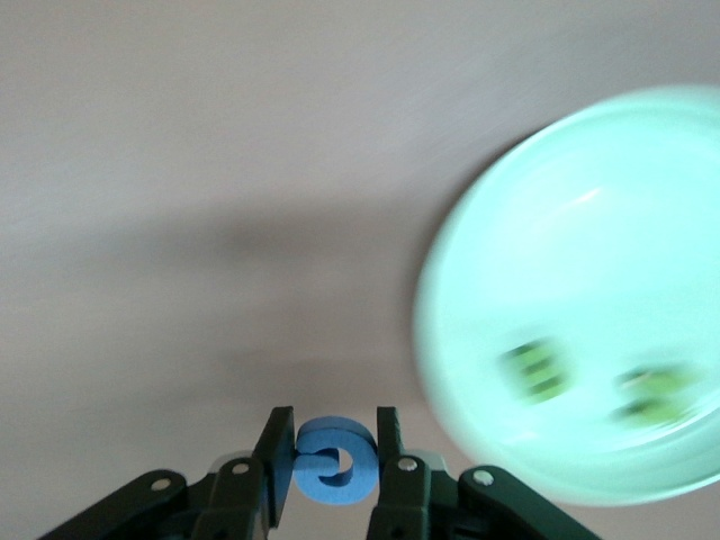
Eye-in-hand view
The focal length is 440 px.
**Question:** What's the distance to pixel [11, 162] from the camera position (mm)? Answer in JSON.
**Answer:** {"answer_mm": 218}

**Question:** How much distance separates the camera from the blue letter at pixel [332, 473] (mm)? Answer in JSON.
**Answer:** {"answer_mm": 149}

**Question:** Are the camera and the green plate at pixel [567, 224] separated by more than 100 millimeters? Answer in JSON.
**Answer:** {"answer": true}

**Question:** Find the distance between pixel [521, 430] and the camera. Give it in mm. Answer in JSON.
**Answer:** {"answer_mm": 232}

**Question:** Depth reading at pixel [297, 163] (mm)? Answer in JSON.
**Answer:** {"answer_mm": 215}

